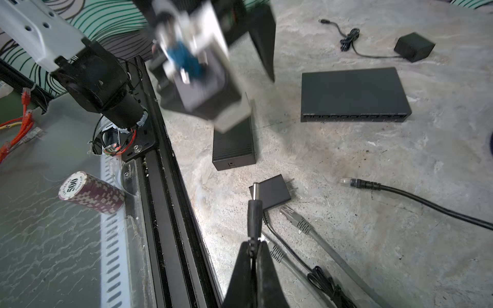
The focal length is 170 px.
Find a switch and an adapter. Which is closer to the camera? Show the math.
Switch: at (352, 90), depth: about 29.7 cm
Adapter: at (271, 193), depth: about 23.3 cm
Compare the depths: 23.3 < 29.7
Closer to the camera: adapter
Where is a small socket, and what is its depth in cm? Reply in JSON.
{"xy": [231, 162], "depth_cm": 27.8}
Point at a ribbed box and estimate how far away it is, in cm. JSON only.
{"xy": [234, 144], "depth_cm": 28.5}
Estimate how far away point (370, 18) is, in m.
0.44
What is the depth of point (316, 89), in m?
0.31
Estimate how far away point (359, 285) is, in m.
0.19
